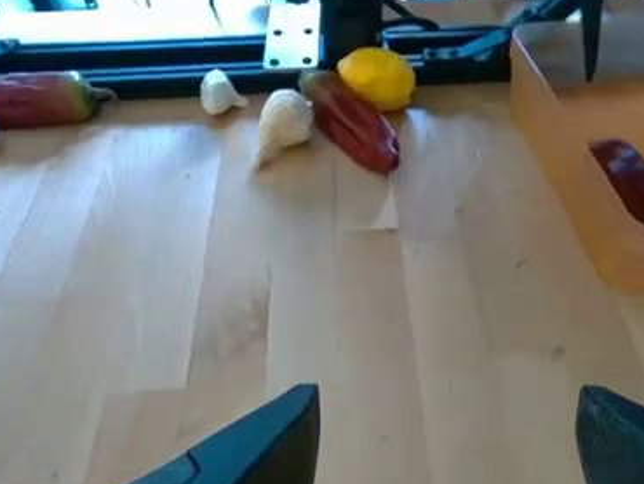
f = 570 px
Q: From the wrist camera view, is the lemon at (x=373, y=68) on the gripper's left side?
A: yes
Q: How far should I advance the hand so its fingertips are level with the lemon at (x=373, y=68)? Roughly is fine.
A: about 43 centimetres
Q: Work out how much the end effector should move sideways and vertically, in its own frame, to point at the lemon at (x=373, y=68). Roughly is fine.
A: left: 4 centimetres and up: 8 centimetres
